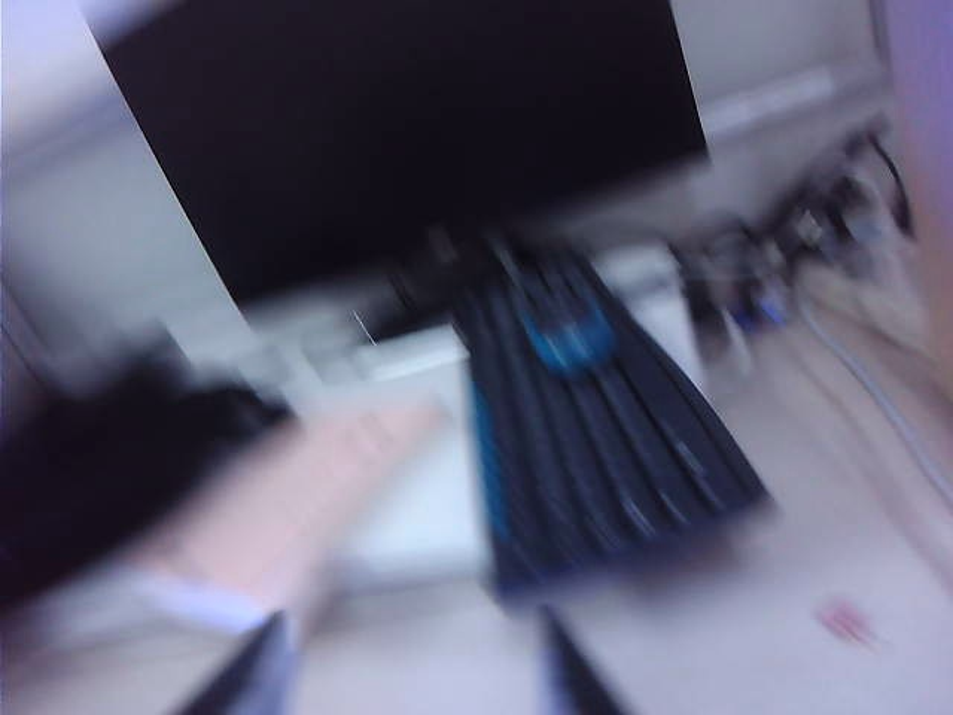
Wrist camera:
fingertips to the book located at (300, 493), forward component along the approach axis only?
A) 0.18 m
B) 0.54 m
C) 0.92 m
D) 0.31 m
D) 0.31 m
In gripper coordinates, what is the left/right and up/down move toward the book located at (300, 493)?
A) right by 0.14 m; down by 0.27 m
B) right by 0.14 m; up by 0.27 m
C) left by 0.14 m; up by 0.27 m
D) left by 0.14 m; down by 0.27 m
D) left by 0.14 m; down by 0.27 m
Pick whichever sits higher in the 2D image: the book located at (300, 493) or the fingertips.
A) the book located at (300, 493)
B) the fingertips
A) the book located at (300, 493)
